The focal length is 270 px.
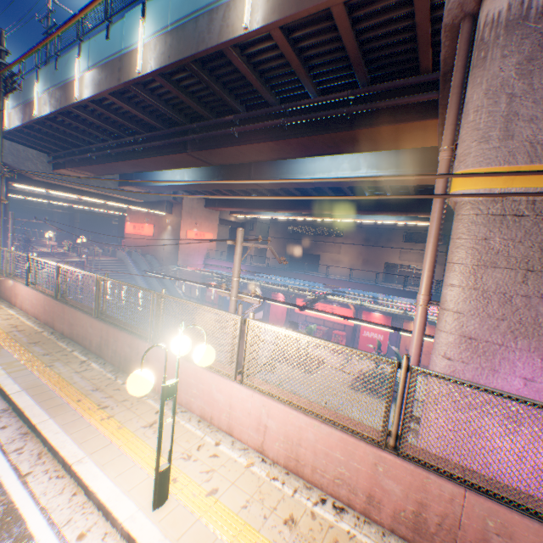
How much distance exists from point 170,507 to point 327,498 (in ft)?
7.11

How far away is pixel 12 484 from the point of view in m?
3.84

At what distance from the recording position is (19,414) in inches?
204

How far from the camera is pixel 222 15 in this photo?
7.99m

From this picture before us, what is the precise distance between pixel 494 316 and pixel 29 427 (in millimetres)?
8127

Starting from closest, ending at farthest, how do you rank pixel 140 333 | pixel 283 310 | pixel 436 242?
1. pixel 436 242
2. pixel 140 333
3. pixel 283 310

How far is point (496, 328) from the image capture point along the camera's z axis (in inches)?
165

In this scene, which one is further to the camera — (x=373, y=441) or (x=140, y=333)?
(x=140, y=333)

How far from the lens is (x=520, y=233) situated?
13.3ft

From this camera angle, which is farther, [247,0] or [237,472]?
[247,0]

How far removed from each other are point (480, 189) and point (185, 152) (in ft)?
43.7

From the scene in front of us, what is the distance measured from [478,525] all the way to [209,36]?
39.4 ft

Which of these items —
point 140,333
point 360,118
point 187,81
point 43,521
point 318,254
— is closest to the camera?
point 43,521

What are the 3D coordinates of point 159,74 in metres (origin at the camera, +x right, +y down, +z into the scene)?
(-4.06, -7.18, 9.88)

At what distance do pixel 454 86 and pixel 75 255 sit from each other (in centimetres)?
3424

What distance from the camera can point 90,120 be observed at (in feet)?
48.0

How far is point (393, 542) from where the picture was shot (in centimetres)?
339

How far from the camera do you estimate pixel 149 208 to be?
31750mm

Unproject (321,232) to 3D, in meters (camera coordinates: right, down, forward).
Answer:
(9.40, -7.47, 51.44)

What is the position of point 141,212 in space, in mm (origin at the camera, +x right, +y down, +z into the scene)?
(-18288, -8280, 38125)

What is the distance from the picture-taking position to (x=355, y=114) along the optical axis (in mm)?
9359

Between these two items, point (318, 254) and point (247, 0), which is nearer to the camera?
point (247, 0)

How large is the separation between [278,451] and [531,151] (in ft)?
19.4
